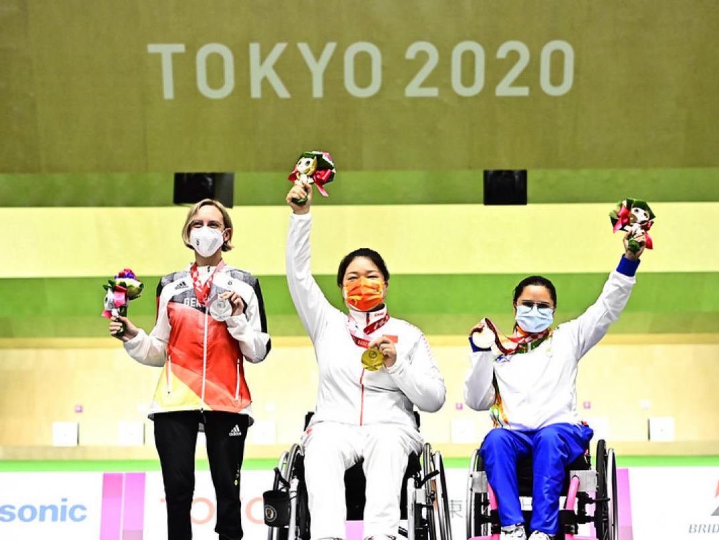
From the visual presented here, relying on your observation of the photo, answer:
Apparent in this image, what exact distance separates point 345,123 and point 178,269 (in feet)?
5.72

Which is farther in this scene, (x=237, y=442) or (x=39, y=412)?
(x=39, y=412)

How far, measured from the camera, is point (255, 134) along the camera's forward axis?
45.8 ft

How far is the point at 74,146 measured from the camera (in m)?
14.0

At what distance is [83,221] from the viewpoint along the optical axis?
48.4 feet

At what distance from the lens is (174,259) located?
1484 centimetres

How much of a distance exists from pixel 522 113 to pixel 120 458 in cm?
384

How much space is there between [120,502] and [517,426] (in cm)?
409

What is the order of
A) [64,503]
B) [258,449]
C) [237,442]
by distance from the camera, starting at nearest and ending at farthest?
[237,442], [64,503], [258,449]

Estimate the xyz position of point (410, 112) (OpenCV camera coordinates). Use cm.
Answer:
(32, -99, 1380)

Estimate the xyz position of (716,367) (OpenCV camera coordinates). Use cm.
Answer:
(248, 67, 1530)

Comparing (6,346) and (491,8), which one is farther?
(6,346)

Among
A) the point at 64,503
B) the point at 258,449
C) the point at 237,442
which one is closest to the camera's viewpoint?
the point at 237,442

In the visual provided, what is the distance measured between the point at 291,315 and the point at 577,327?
5.79 meters

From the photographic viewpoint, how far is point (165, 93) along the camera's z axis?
1370 centimetres

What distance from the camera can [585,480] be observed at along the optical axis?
8.55 metres

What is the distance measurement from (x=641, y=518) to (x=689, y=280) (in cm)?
272

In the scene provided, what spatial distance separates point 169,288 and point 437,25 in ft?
15.2

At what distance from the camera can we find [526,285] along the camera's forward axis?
931 centimetres

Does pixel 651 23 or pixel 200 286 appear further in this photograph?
pixel 651 23

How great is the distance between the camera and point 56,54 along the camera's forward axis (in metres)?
13.4

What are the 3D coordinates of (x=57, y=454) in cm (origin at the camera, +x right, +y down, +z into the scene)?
(-210, 128, 1530)

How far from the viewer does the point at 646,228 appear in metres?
9.40
